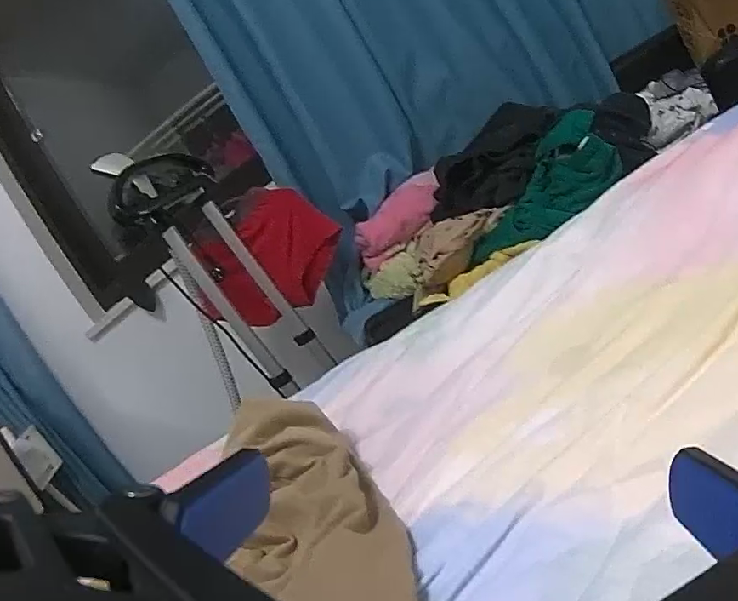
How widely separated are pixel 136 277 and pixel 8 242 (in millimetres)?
489

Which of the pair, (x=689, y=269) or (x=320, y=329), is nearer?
(x=689, y=269)

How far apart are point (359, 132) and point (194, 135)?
57.2 centimetres

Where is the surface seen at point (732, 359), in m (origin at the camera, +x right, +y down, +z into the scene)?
(0.234, 0.039, 0.361)

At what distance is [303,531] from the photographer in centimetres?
47.1

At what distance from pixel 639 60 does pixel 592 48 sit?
14.3 cm

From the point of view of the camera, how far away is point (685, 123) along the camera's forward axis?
3.929 ft

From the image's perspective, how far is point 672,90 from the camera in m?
1.443

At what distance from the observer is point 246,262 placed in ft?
4.727

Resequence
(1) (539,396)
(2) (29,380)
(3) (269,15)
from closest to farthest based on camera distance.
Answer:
1. (1) (539,396)
2. (3) (269,15)
3. (2) (29,380)

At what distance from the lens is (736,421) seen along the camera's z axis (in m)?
0.316

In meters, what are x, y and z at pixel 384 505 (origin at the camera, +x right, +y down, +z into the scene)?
(0.009, 0.153, 0.458)

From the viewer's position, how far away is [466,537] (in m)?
0.393

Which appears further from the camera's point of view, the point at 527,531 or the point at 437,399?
the point at 437,399

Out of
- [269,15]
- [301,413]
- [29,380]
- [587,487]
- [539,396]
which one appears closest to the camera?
[587,487]

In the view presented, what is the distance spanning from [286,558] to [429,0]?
1.515m

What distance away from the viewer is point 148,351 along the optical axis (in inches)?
76.42

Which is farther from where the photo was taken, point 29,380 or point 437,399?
point 29,380

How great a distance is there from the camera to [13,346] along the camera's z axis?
1874mm

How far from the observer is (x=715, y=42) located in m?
1.312

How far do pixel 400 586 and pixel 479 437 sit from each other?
150 mm

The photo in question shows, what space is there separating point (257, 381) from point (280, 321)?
446 millimetres

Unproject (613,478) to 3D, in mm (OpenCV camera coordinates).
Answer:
(146, 109, 352)
